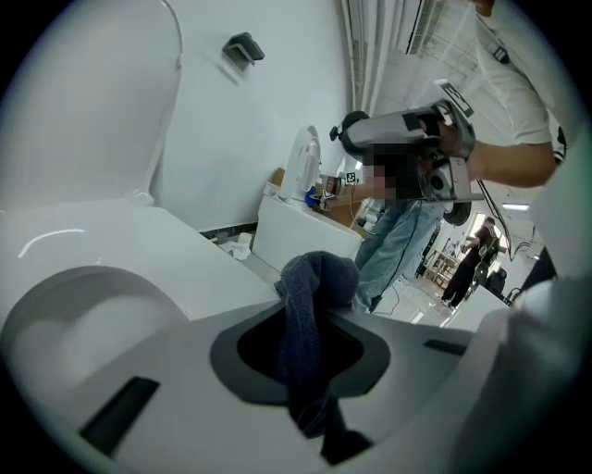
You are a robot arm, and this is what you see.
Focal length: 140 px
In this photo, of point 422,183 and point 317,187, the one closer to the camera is point 422,183.
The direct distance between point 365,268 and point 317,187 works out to 71.6 cm.
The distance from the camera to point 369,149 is 12.1 cm.
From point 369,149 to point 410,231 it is 83.5 cm.
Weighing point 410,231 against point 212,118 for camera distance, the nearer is point 212,118.
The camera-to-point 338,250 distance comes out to 76.0 cm.
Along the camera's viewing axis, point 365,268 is 80.2 cm out.
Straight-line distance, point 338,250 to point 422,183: 64.4 cm.
